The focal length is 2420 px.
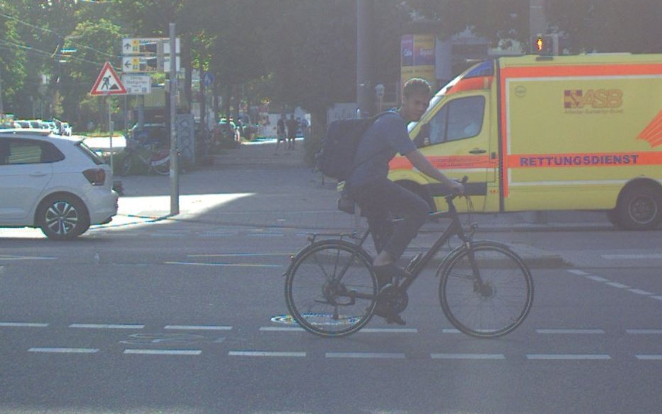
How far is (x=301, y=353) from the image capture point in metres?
16.6

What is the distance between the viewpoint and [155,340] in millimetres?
17385

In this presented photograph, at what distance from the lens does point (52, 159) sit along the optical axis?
32320mm

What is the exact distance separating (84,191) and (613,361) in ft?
54.4

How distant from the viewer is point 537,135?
37216mm

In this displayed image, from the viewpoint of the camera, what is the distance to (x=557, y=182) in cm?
3723

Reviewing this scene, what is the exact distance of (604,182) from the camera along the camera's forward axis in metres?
37.3

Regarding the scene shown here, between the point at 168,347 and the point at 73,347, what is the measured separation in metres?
0.66

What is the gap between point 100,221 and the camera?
3190 cm

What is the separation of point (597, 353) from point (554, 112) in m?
20.6

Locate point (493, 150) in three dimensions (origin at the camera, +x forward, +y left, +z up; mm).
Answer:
(37280, -2497, 865)

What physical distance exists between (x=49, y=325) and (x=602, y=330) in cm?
418

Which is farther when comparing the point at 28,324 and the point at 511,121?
the point at 511,121

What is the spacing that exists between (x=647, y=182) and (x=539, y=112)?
199 cm

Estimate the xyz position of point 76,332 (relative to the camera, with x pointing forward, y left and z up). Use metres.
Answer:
(17.89, 1.88, -0.92)

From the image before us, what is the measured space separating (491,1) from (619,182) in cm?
906

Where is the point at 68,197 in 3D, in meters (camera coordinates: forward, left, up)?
(32.01, 3.46, 0.12)

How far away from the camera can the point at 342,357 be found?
1653cm

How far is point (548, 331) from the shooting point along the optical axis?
18412 mm
